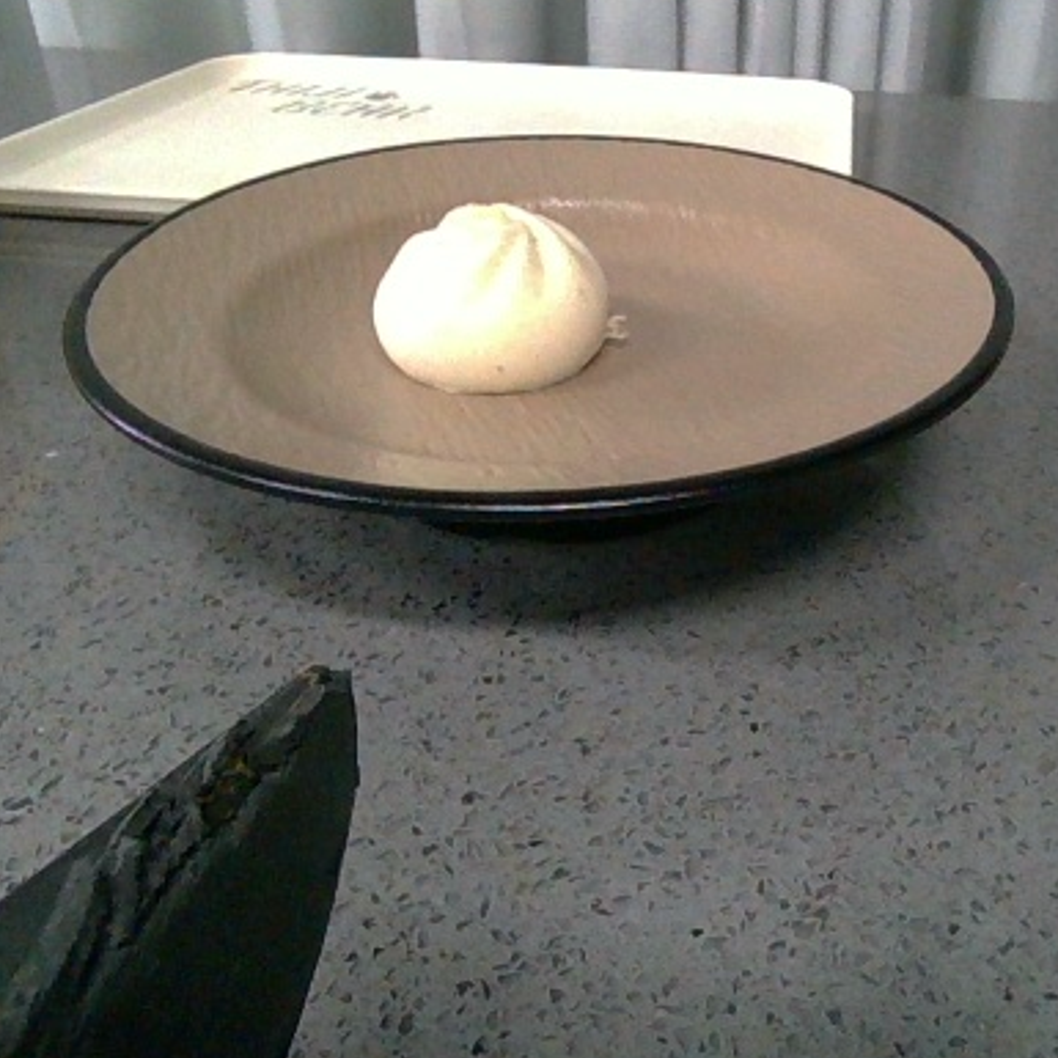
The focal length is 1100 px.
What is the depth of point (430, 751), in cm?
19.7
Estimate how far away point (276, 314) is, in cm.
28.0
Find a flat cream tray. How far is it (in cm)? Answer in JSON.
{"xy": [166, 127], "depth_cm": 57.9}
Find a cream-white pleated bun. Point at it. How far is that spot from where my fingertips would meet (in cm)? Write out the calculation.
Where the fingertips would meet: at (774, 701), depth ≈ 10.0 cm
Cream-white pleated bun: at (493, 298), depth ≈ 25.1 cm
Ahead = object depth - fingertip depth = 25.1 - 10.0 = 15.1 cm
Right of the fingertips ≈ -5.3 cm
Down from the fingertips ≈ -5.9 cm
Total distance = √(ahead² + right² + down²) = √(15.1² + (-5.3)² + (-5.9)²) = 17.1 cm
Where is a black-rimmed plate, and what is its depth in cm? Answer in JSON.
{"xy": [770, 306], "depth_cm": 30.9}
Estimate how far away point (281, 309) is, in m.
0.283
